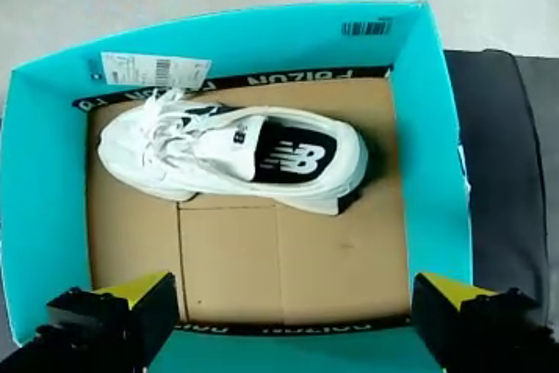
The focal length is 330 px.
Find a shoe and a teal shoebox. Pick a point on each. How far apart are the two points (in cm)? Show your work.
Shoe: pixel (176, 148), depth ≈ 27.3 cm
Teal shoebox: pixel (315, 41), depth ≈ 27.4 cm
Offset in the image plane ≈ 15.2 cm
Depth offset = 27.4 - 27.3 = 0.1 cm
Distance = sqrt(offset in the image plane^2 + depth offset^2) = sqrt(15.2^2 + 0.1^2) = 15.2 cm
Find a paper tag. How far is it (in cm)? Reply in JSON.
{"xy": [138, 69], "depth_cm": 29.4}
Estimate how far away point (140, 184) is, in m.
0.32
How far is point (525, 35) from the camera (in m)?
1.17
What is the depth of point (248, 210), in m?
0.35
